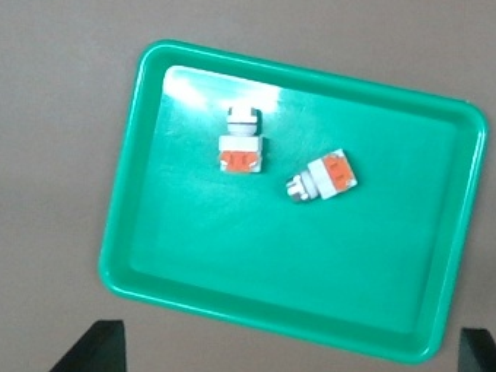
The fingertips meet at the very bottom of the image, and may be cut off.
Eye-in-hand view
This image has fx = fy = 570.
[INFO] the green tray @ x=136, y=226 sideways distance from gripper: Left: 7.2in
[INFO] end effector to the green tray @ x=136, y=226 axial: 15.7in
